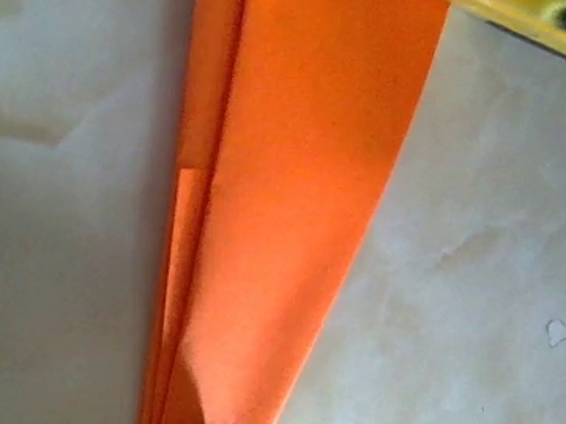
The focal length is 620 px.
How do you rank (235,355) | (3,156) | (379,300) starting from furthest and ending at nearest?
(379,300), (235,355), (3,156)

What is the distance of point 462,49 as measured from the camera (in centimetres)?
12.2

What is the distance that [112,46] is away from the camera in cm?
7.7

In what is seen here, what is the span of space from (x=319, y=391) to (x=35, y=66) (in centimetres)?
7.1

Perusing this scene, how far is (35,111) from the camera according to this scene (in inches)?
2.81

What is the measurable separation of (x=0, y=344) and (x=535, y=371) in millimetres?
130

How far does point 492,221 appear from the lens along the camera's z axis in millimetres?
136

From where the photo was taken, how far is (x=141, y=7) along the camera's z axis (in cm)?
7.9

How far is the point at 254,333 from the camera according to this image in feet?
0.307

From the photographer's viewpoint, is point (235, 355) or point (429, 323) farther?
point (429, 323)

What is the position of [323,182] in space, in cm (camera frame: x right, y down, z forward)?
(0.6, -0.5, 9.9)

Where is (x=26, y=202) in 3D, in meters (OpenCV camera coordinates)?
(-0.031, -0.001, 0.072)

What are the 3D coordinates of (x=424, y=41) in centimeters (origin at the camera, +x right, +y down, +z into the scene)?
(2.4, -2.9, 10.9)

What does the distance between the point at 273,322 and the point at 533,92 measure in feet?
0.271

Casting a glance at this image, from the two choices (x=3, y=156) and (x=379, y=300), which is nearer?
(x=3, y=156)

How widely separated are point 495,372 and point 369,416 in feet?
0.137

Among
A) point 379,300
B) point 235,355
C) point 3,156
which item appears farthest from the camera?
point 379,300

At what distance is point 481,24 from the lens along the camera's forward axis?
125mm

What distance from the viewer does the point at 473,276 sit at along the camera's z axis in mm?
134

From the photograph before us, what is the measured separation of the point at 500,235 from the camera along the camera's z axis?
13.9 cm

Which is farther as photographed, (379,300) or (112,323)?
(379,300)

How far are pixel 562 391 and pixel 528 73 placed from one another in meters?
0.085
